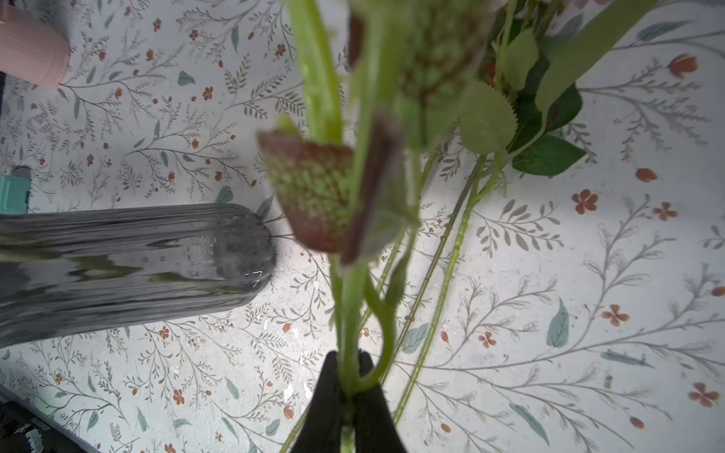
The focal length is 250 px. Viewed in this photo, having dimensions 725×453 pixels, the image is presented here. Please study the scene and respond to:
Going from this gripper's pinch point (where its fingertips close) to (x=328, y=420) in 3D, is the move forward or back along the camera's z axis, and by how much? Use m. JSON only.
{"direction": "back", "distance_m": 0.037}

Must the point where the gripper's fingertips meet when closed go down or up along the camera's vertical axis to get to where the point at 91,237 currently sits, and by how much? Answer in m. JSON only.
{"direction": "up", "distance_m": 0.042}

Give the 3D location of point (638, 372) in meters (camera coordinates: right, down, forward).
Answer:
(0.202, 0.099, 0.178)

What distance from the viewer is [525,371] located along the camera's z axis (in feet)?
0.655

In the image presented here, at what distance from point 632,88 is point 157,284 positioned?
369 mm

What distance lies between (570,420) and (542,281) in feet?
0.315

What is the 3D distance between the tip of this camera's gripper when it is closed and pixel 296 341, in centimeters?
19.0

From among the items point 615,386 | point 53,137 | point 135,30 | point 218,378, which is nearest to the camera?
point 615,386

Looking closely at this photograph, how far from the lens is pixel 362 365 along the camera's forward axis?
84mm

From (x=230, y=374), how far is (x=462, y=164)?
32.1 cm

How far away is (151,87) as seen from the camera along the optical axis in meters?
0.351

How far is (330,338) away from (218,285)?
0.115 metres

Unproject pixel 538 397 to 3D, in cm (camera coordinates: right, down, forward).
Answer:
(14.5, 12.6, 19.6)

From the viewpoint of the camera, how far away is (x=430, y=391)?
22.1cm

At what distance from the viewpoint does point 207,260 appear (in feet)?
0.678

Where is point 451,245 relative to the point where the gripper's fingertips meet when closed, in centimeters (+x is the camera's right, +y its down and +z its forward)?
(8.7, -3.2, 12.6)

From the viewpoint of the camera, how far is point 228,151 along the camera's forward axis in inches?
11.94

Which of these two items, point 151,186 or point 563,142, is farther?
point 151,186

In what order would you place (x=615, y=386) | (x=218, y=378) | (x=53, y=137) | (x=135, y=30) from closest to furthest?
(x=615, y=386)
(x=218, y=378)
(x=135, y=30)
(x=53, y=137)

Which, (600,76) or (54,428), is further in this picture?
(54,428)

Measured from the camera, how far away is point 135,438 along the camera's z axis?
1.084 ft

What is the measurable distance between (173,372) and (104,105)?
0.377m

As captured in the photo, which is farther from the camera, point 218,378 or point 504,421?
point 218,378

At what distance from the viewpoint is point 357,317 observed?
0.237 ft

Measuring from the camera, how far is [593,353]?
18.7 cm

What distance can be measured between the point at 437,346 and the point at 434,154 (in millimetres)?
157

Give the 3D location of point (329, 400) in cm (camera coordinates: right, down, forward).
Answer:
(-0.6, 4.2, 6.4)
